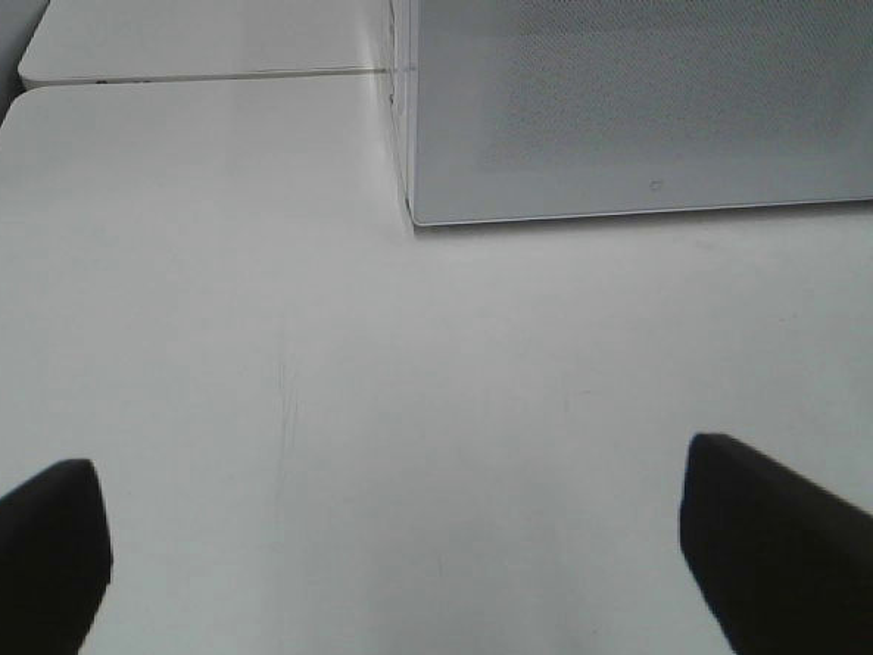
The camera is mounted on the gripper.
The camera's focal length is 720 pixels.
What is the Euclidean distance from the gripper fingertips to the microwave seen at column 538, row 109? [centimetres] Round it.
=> 39
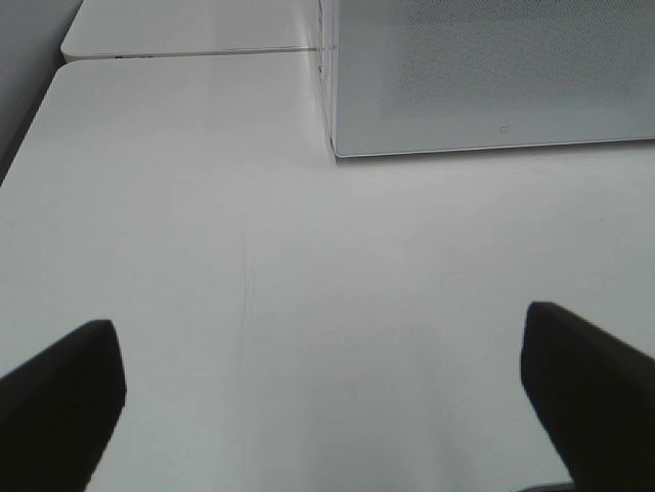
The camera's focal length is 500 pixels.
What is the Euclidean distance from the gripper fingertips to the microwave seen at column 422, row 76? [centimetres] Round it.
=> 39
